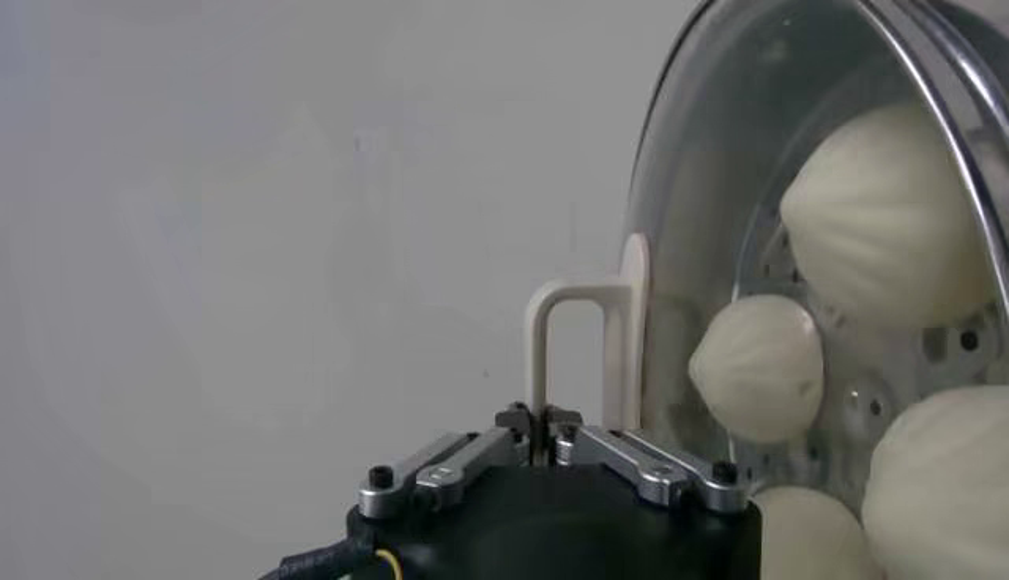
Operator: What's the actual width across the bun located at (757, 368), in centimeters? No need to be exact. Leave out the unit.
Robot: 7
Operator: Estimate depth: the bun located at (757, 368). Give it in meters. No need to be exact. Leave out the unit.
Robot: 0.25
